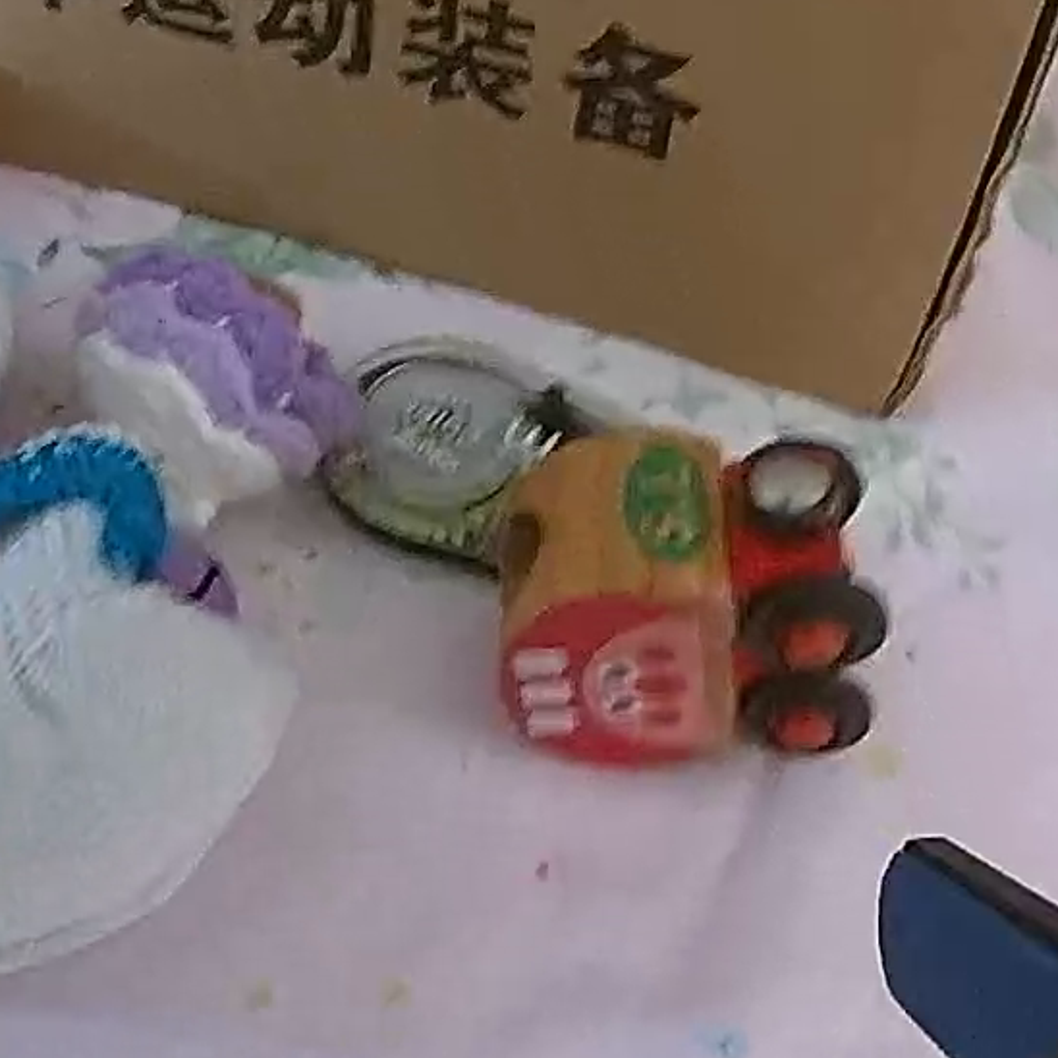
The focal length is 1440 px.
Q: Planning a pinch grasp on the wooden toy car at column 682, row 601: how wide is it, in mm? Leave out the unit.
A: 49
Q: Estimate how far from the lens the wooden toy car at column 682, row 601 is. (in mm) Leave out the unit.
A: 176
